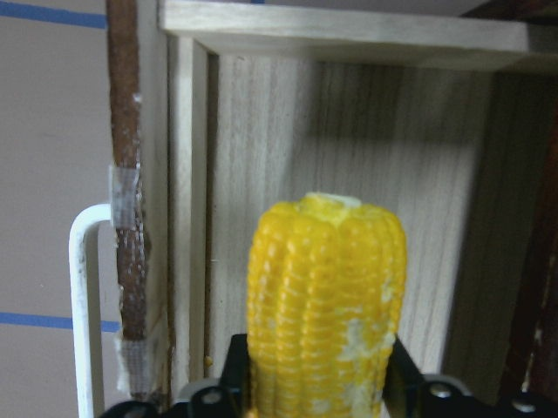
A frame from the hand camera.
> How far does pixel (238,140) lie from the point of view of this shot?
19.8 centimetres
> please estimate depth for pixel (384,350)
13.2 centimetres
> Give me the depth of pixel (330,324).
12.4 centimetres
